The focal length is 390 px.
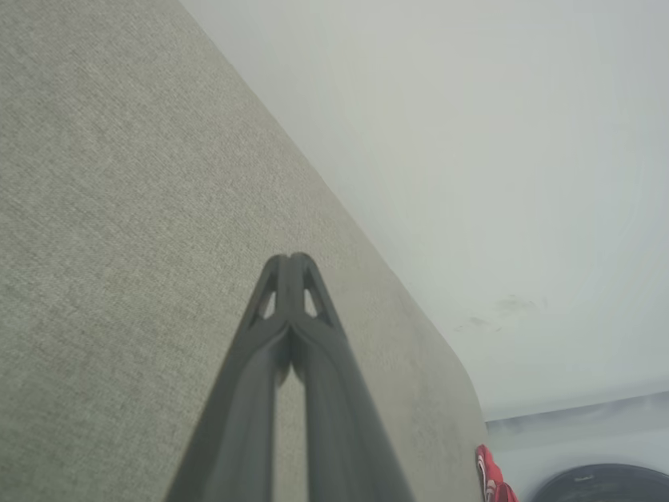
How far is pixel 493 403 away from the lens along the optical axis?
1170mm

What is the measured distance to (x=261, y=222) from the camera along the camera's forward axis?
29.2 centimetres

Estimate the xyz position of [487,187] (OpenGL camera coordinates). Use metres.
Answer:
(0.266, 0.112, -0.698)

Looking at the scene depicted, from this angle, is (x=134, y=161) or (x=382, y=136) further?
(x=382, y=136)

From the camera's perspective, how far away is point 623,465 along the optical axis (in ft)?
3.347

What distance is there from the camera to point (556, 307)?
890 millimetres

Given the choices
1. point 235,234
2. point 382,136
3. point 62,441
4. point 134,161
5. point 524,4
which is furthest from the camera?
point 382,136

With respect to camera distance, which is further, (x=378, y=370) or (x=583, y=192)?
(x=583, y=192)

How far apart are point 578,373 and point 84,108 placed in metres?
1.207

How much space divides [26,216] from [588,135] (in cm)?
72.9

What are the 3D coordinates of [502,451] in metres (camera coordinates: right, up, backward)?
(0.480, -0.577, -1.167)

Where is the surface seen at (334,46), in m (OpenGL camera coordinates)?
(0.000, 0.296, -0.552)

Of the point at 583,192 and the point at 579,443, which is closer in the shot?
the point at 583,192

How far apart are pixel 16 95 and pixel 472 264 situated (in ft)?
2.577

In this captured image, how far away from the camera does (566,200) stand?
0.707m

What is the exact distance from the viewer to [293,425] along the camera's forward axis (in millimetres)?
244

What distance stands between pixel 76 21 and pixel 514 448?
4.465ft

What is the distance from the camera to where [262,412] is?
0.066 meters

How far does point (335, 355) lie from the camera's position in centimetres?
7.4

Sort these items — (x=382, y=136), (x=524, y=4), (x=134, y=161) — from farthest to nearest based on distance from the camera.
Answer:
(x=382, y=136) > (x=524, y=4) > (x=134, y=161)

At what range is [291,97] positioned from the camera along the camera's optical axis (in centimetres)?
60.4

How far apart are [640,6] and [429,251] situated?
481mm

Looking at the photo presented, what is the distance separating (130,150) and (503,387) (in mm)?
1156
